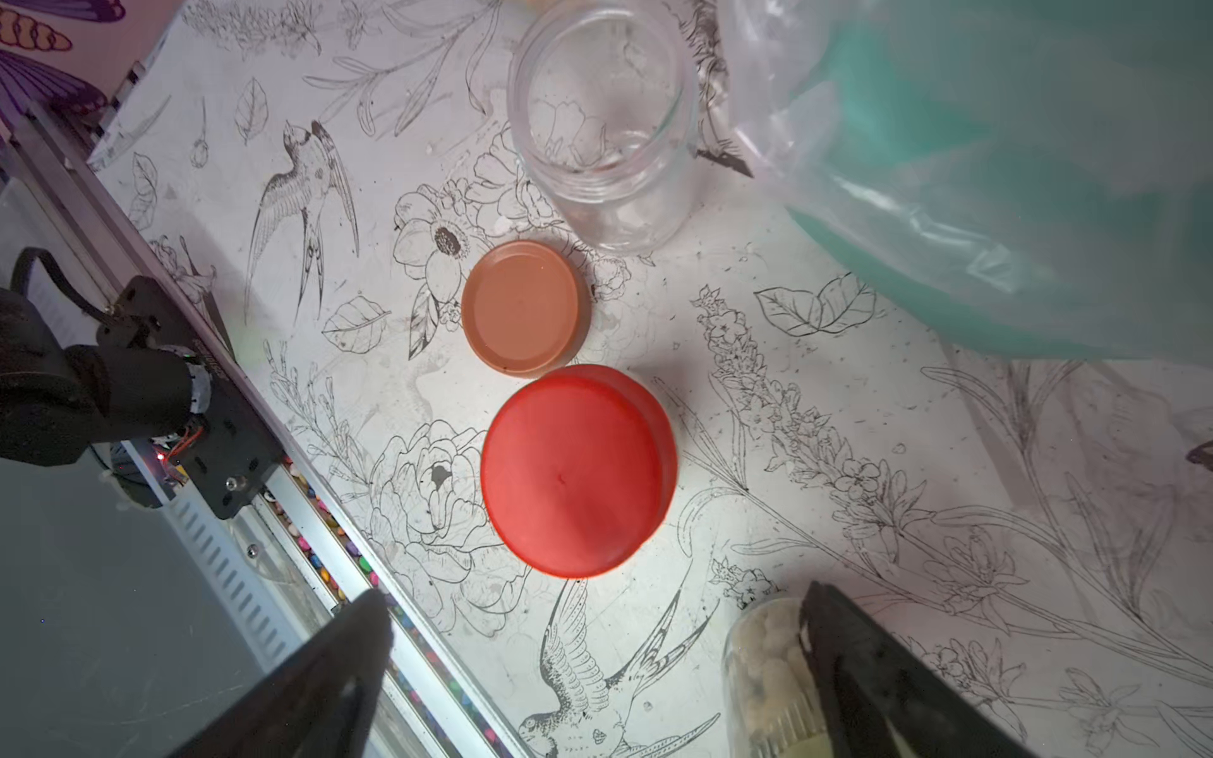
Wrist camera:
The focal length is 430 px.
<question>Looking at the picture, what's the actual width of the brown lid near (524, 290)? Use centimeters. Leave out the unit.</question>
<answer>8.4</answer>
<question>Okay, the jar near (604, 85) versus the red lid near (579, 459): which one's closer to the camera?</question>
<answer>red lid</answer>
